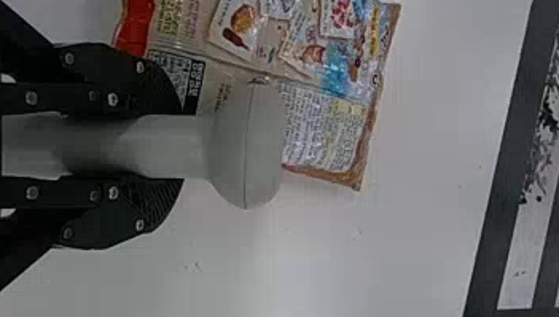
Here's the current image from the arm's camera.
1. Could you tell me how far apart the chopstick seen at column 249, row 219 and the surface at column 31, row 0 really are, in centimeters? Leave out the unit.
no chopstick in this image
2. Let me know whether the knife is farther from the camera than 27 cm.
not found
3. Compare the surface at column 389, row 42 with the surface at column 548, row 152: which one is closer to the camera?
surface at column 389, row 42
4. Can you see whether the surface at column 244, row 27 or the surface at column 521, row 169 is farther from the camera?
surface at column 521, row 169
5. Find a square printed code and give the pixel.
column 193, row 77
